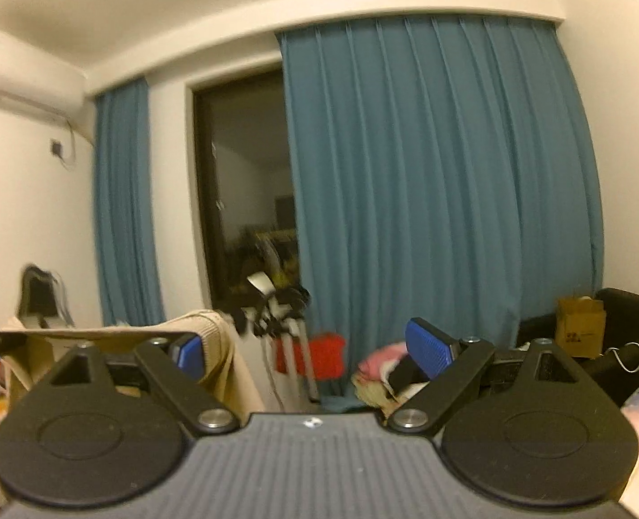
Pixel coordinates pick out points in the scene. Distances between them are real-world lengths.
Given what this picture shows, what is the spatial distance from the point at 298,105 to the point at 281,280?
979 mm

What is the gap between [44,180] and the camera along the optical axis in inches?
53.66

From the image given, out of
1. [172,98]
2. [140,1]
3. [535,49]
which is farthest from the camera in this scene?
[172,98]

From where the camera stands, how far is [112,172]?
1750 mm

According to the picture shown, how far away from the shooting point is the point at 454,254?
1582mm

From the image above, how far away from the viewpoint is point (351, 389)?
1.540 m

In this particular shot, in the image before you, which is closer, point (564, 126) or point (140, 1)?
point (140, 1)

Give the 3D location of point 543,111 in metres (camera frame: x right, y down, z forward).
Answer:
(1.248, -0.801, 1.400)

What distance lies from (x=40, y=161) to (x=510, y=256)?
2.608 m

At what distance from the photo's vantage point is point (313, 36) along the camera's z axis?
1547 millimetres

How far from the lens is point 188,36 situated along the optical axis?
1.485 m

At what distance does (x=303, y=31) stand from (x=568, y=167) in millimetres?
1680

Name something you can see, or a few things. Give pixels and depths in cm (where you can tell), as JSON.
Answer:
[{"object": "cardboard box", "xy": [577, 329], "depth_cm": 125.4}, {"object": "stand", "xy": [290, 324]}, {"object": "red box", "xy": [321, 355], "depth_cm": 136.2}]

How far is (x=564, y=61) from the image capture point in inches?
51.71

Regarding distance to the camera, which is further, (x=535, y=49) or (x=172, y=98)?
(x=172, y=98)

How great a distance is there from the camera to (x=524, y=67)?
1.371 meters

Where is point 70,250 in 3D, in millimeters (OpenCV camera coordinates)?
(-1484, -34, 1582)

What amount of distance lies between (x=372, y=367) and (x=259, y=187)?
118.7 centimetres
